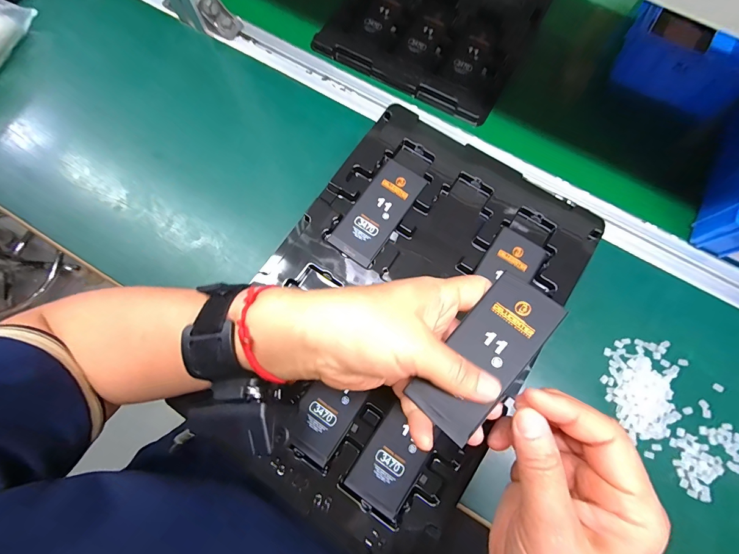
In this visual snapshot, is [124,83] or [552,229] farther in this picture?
[124,83]

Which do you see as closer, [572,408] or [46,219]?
[572,408]

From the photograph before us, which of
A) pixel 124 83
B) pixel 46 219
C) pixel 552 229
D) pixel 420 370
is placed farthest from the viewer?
pixel 124 83

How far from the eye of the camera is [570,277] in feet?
0.968

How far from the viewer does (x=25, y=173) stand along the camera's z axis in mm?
376

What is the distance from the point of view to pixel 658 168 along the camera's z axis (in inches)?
18.09

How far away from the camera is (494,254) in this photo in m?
0.302

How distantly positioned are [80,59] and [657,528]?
0.661 metres

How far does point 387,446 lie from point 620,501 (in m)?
0.147

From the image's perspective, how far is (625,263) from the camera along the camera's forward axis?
1.156ft

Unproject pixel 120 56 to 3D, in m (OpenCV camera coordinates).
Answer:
(-0.298, -0.264, 0.415)

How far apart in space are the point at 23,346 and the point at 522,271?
35.0 cm

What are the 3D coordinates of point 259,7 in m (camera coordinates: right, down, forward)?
(-0.159, -0.390, 0.502)

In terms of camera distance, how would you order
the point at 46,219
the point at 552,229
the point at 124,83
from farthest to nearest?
the point at 124,83
the point at 46,219
the point at 552,229

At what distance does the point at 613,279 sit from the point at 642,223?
0.264ft

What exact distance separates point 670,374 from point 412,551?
0.285 m

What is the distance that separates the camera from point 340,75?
16.44 inches

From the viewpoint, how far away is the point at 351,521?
0.813 feet

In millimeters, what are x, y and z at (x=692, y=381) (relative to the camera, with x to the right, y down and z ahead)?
(305, 98, 327)

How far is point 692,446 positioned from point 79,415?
1.591 ft

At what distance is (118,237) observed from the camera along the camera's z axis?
358mm

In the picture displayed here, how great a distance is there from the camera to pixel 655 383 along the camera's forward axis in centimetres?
32.1

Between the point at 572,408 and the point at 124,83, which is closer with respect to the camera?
the point at 572,408
